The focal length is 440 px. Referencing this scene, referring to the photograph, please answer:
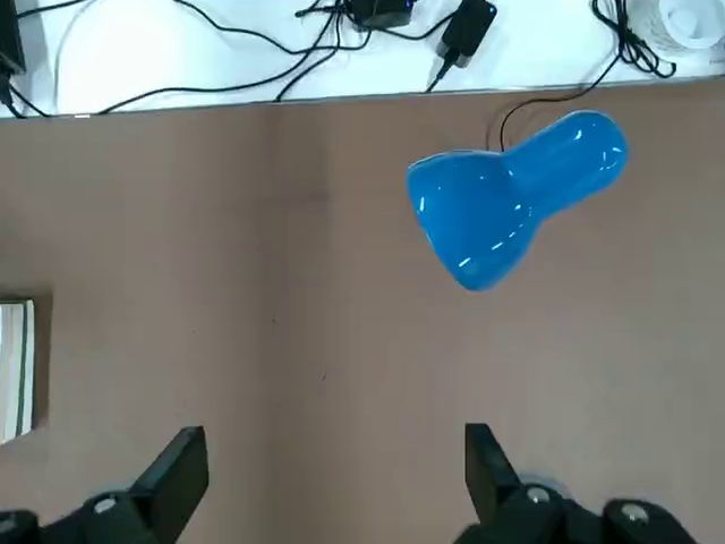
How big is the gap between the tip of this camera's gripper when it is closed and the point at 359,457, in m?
0.458

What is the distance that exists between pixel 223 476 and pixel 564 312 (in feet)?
1.653

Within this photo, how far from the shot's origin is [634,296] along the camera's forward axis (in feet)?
1.974

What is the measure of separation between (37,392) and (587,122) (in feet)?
2.238

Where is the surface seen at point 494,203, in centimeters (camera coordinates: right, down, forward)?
(8.5, -4.6, 28.7)

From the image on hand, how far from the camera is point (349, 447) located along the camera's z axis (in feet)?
1.885

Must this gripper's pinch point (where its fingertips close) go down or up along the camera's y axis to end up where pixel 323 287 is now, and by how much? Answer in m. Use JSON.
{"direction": "up", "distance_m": 0.037}

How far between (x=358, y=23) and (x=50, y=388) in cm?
64.0

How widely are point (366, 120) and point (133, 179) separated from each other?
1.074ft

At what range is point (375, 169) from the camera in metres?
0.601

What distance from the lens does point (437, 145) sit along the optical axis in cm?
60.6

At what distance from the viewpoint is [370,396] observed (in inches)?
22.83

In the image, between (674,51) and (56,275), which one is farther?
(674,51)

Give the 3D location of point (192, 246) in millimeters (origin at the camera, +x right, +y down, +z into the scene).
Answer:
(-230, -37, 586)

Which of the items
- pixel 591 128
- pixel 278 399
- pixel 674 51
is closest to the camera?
pixel 591 128

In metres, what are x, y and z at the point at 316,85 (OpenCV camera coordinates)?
(-0.066, -0.264, 0.612)

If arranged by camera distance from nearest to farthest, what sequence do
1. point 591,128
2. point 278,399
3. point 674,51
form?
point 591,128, point 278,399, point 674,51

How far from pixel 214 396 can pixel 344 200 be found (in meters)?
0.312

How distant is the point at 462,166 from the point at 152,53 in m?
0.535

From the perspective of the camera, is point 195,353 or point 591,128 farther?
point 195,353

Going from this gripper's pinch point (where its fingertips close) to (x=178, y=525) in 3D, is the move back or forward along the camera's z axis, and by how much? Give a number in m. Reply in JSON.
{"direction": "back", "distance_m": 0.038}

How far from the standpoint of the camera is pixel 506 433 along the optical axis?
583 millimetres

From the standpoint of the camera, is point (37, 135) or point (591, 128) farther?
point (37, 135)

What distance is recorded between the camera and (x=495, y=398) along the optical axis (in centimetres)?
58.6

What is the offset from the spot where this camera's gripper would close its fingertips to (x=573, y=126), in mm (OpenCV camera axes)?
(138, -146, 114)

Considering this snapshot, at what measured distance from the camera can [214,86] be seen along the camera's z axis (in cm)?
60.7

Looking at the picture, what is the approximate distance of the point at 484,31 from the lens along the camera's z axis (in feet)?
1.942
